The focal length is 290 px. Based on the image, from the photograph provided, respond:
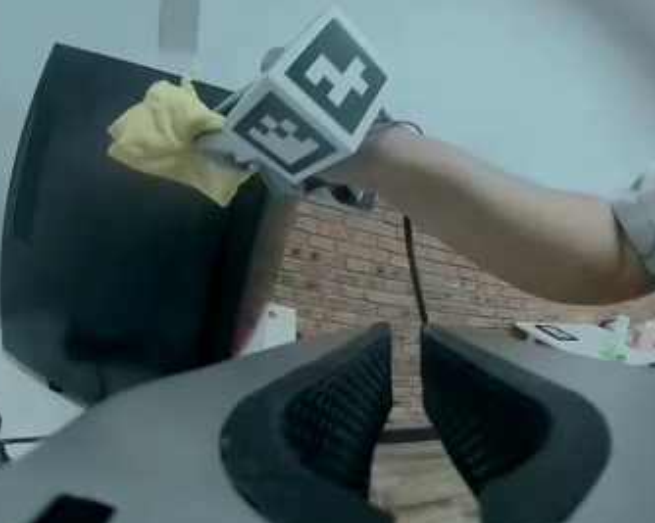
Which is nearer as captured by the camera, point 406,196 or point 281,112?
point 281,112

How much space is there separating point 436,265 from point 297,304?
2.105 ft

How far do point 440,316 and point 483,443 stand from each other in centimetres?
141.5

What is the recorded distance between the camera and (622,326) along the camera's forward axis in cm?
107.5

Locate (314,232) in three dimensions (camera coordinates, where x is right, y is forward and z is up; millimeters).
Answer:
(-54, 1244, 118)

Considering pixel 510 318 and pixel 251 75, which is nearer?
pixel 251 75

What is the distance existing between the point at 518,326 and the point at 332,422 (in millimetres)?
1717

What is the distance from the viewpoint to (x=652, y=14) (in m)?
0.81

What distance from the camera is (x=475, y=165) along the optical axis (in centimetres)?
18.4

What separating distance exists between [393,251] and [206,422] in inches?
50.34

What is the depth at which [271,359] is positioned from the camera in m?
0.09

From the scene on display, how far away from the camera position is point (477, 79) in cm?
101.3

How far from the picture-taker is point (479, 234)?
7.86 inches

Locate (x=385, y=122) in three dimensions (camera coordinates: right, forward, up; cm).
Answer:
(3.8, 19.0, 9.7)

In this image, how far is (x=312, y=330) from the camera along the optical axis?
1.33 meters

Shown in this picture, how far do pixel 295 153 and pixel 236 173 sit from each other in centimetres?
14.7

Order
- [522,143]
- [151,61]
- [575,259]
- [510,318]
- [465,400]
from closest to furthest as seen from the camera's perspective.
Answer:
[465,400] < [575,259] < [151,61] < [522,143] < [510,318]

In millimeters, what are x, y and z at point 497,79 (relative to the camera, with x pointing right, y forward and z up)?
(758, 1021, 819)

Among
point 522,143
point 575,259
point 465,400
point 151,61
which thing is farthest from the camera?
point 522,143

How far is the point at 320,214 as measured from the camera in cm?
123.0

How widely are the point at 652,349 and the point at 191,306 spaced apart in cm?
220.2

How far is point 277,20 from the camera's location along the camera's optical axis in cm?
89.0
